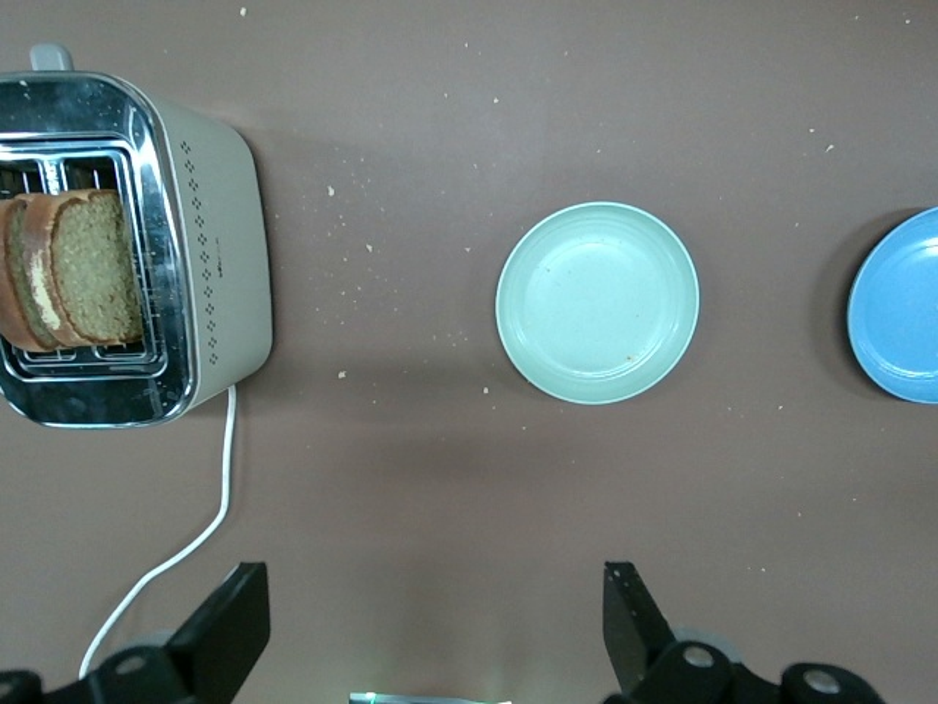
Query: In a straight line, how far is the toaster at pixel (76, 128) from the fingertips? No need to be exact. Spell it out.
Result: Thirty-nine centimetres
